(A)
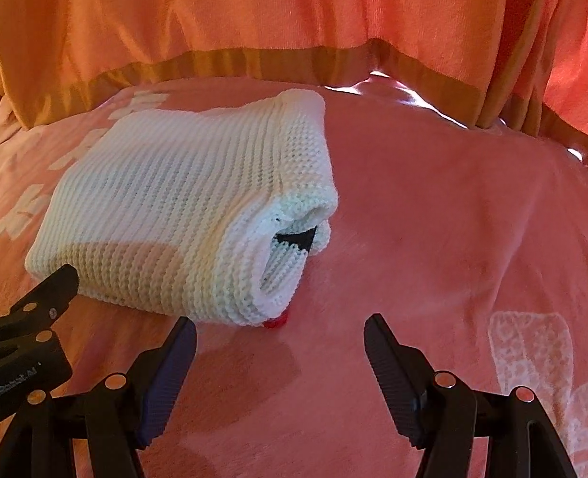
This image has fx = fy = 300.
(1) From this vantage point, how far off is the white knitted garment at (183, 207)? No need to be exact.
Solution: Roughly 17 cm.
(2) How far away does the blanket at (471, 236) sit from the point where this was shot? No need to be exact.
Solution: Roughly 24 cm.
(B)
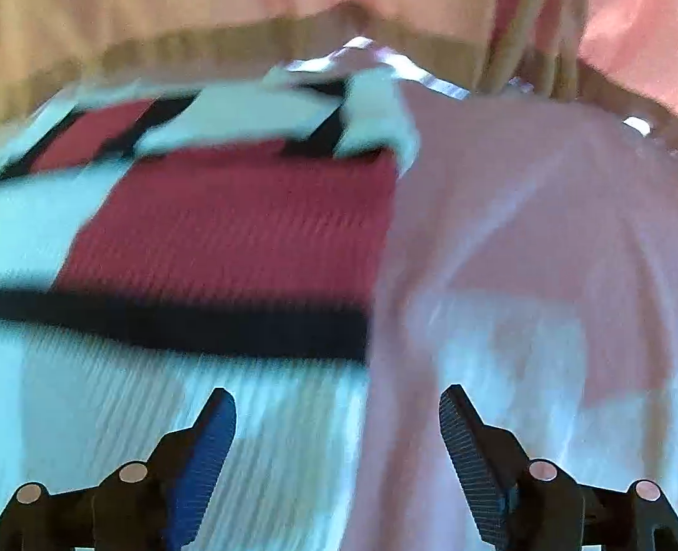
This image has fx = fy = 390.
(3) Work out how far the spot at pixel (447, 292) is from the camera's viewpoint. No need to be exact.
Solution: Roughly 23 cm.
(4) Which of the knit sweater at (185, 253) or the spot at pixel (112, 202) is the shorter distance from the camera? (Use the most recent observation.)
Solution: The knit sweater at (185, 253).
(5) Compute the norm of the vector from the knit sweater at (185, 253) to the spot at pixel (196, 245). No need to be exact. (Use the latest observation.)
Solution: Roughly 1 cm.
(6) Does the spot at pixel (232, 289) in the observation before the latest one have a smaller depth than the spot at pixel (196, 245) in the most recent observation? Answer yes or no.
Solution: Yes.
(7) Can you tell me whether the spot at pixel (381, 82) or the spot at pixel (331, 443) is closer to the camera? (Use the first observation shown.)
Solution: The spot at pixel (331, 443).
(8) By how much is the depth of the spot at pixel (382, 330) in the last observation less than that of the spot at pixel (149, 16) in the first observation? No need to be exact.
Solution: 12 cm.
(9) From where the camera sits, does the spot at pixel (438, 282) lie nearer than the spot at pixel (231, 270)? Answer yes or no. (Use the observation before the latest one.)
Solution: No.
